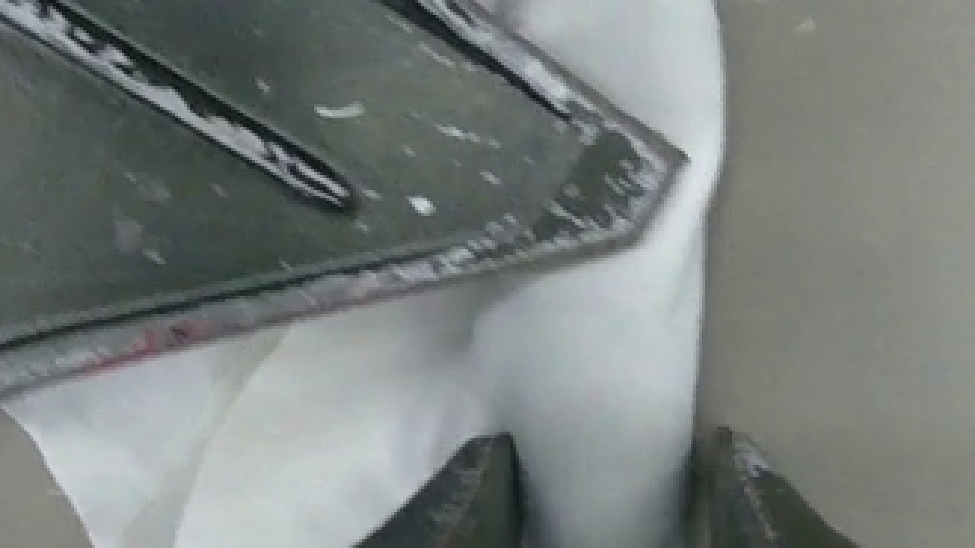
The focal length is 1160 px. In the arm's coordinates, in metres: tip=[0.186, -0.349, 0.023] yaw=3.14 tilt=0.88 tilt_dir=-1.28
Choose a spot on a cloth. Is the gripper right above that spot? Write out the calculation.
Cloth: at (235, 463)
Where the gripper would land: (609, 464)
Error right in the image ≈ -0.061 m
Error up in the image ≈ -0.004 m
Image right, in the arm's axes = (cos(yaw), sin(yaw)) = (cos(3.14), sin(3.14)) = (-1.000, 0.002)
Image up, in the arm's axes = (-sin(yaw), cos(yaw)) = (-0.002, -1.000)
Move = error right * image right + error up * image up = -0.061 * (-1.000, 0.002) + (-0.004) * (-0.002, -1.000) = (0.061, 0.004) m
New position = tip + move = (0.186, -0.349) + (0.061, 0.004) = (0.247, -0.345) m
Length of the move = sqrt(0.061^2 + 0.004^2) = 0.061 m
Lined up (within 0.02 m)? 0.061 >= 0.02, so no
